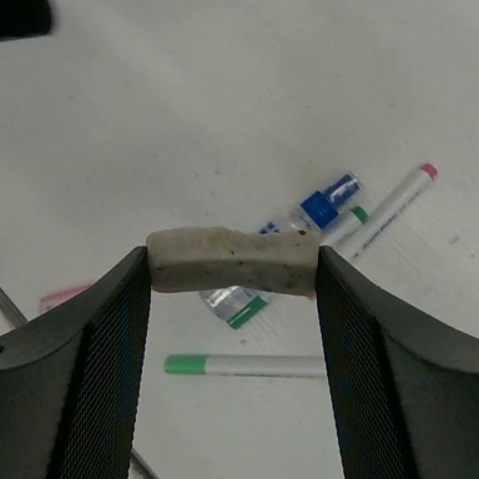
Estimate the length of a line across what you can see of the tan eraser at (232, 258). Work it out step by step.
Real size ≈ 1.6 cm
Endpoints: (232, 284), (233, 230)
Size in the image = √((233 - 232)² + (284 - 230)²) = 54 px
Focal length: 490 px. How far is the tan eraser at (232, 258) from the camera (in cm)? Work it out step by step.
Depth = focal length · real size / size in the image = 490 · 1.6 / 54 = 14.5 cm
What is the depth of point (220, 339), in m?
0.35
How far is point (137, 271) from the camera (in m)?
0.12
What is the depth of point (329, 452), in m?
0.33
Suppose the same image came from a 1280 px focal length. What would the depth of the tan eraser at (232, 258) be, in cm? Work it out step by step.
Depth = focal length · real size / size in the image = 1280 · 1.6 / 54 = 37.9 cm
